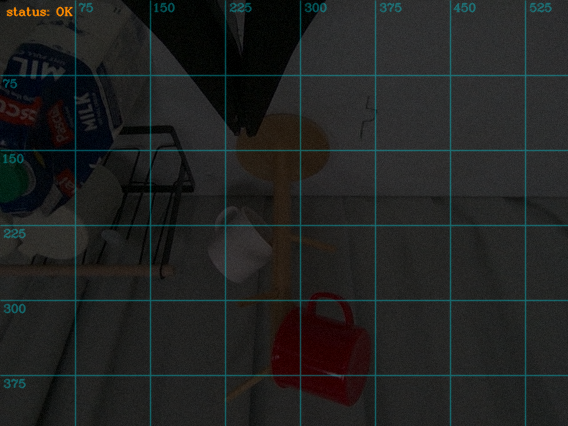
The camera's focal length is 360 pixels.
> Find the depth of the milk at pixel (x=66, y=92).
Its depth is about 0.246 m.
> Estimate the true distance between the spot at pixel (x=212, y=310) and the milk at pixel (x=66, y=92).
I get 0.292 m.
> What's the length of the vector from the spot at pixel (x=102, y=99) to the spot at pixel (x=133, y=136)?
Approximately 0.198 m.
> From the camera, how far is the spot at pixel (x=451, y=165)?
Approximately 0.512 m.
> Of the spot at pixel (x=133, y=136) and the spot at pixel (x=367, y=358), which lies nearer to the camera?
The spot at pixel (x=367, y=358) is in front.
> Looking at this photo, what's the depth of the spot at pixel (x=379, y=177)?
The camera is 0.537 m from the spot at pixel (x=379, y=177).
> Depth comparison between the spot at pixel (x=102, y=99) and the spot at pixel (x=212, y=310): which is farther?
The spot at pixel (x=212, y=310) is further away.
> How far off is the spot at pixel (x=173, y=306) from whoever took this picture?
It's 0.458 m away.
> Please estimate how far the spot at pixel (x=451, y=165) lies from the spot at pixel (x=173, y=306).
~0.433 m
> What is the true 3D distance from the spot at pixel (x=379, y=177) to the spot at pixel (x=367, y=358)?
Around 0.293 m.
